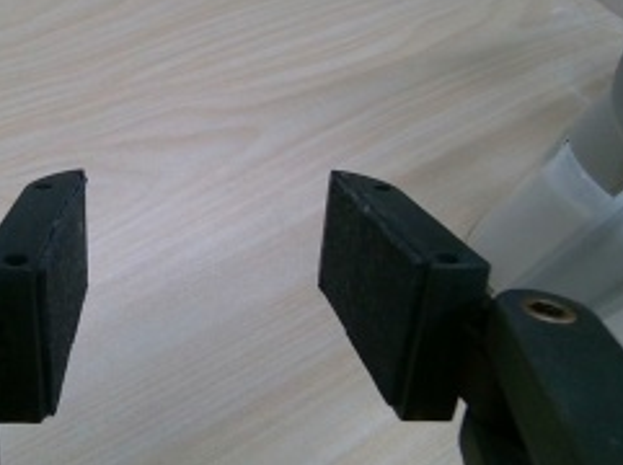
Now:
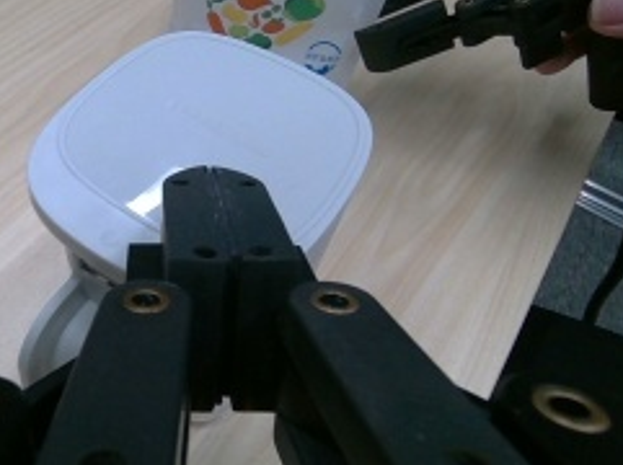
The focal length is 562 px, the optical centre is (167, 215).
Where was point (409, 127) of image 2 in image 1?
out of view
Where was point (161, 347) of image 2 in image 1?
on the gripper
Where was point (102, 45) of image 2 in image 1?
[468, 5]
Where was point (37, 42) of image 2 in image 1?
out of view
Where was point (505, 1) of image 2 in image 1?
out of view
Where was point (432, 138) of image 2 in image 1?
out of view
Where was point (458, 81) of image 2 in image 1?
out of view
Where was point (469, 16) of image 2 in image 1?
out of view
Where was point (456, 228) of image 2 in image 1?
out of view
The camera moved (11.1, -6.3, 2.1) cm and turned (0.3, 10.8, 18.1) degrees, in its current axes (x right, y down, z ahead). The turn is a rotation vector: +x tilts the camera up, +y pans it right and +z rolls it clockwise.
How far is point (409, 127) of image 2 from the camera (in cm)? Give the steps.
Match in image 1: out of view, so can't triangulate
Estimated depth ≈ 32.1 cm
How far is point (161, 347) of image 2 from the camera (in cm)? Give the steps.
Match in image 1: it moves with the camera, so can't triangulate
Estimated depth ≈ 6.7 cm
